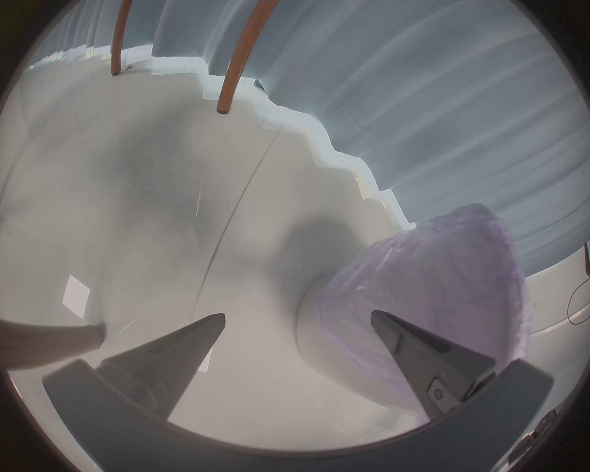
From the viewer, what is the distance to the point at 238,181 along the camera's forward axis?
0.231m

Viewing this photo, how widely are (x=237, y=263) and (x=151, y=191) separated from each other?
0.489 ft

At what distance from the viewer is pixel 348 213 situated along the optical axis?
1.255ft

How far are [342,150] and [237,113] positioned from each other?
0.959 ft

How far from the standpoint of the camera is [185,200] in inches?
7.08

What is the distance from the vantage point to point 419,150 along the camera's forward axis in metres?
0.368

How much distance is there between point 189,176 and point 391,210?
647 mm

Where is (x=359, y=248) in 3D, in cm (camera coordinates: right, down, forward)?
(15.5, 2.9, 36.8)

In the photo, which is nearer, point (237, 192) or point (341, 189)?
point (237, 192)

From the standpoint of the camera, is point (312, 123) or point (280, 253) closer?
point (280, 253)

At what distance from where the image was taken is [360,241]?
380 mm

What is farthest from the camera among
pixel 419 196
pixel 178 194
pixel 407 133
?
pixel 419 196

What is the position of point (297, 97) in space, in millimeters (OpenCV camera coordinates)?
(6, -345, 319)

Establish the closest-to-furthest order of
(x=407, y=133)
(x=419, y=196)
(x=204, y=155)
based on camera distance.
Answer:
1. (x=204, y=155)
2. (x=407, y=133)
3. (x=419, y=196)

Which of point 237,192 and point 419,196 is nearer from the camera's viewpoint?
point 237,192

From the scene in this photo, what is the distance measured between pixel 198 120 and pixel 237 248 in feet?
0.790

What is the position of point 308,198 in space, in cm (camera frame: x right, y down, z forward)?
(2.8, -7.5, 31.0)

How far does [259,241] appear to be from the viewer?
0.748 feet

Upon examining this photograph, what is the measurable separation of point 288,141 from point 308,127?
131 mm

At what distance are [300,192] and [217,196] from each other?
15.5 cm

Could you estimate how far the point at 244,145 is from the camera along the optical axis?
0.256 m

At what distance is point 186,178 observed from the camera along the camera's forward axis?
184mm

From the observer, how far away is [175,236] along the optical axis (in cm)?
17.9
